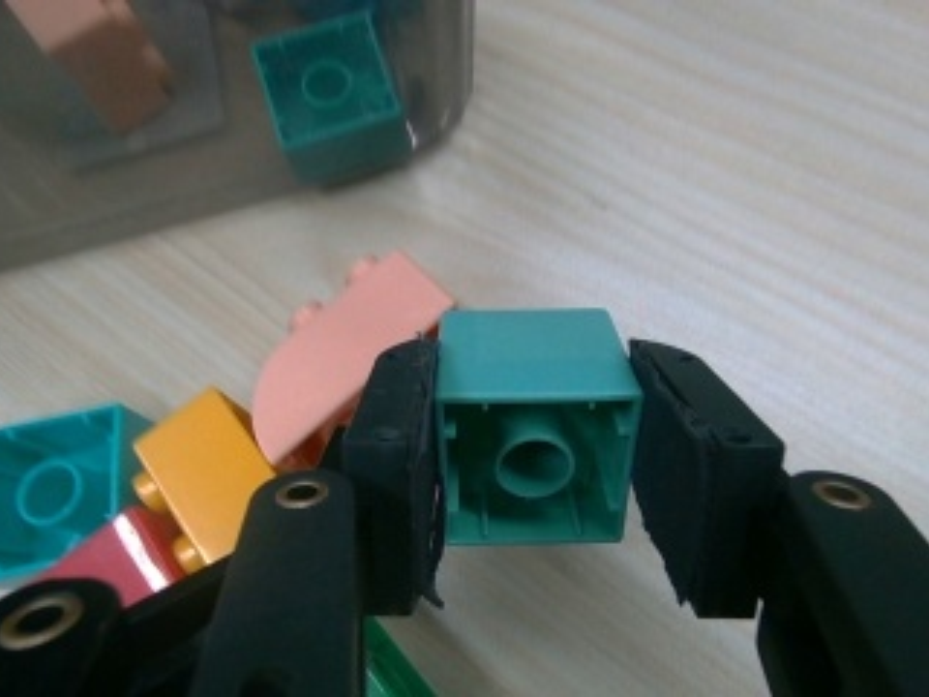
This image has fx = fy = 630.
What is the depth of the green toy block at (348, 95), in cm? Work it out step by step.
Physical size ≈ 3.1 cm
Edges: (274, 118), (394, 82)
Size in pixels = √((394 − 274)² + (118 − 82)²) = 125 px
Distance from the camera = focal length × physical size ÷ size in pixels = 630 × 3.1 ÷ 125 = 15.6 cm
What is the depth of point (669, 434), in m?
0.081
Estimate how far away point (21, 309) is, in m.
0.171
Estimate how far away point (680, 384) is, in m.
0.085
